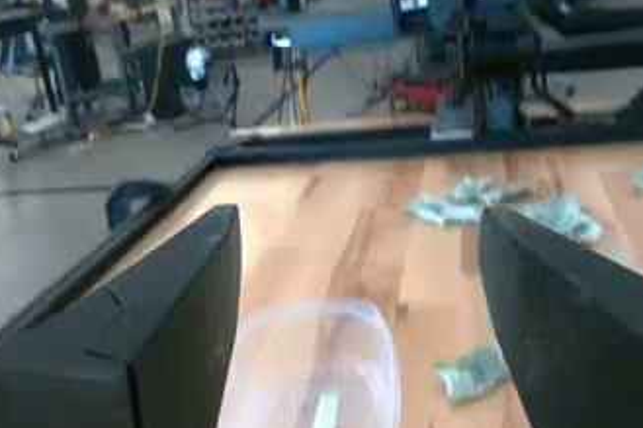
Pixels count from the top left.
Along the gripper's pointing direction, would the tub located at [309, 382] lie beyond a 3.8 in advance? Yes.
